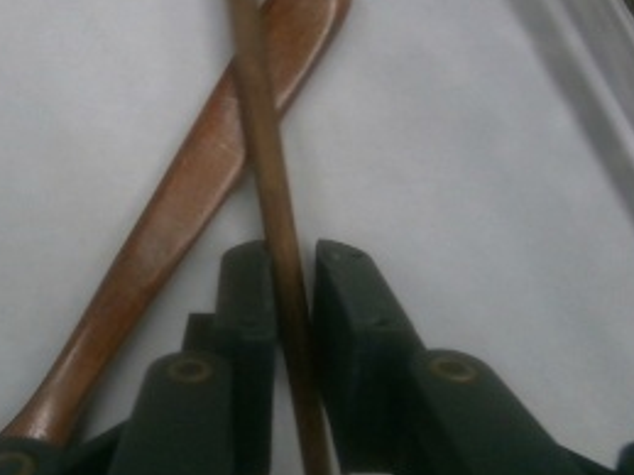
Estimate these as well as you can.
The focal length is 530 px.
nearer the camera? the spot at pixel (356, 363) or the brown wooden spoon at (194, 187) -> the spot at pixel (356, 363)
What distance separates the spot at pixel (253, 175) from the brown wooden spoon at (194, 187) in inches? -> 0.5 inches
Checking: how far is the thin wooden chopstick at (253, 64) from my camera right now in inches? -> 4.1 inches
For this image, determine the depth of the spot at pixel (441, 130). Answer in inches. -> 4.7 inches
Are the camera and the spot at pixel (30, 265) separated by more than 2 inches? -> yes
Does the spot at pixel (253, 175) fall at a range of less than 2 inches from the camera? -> no
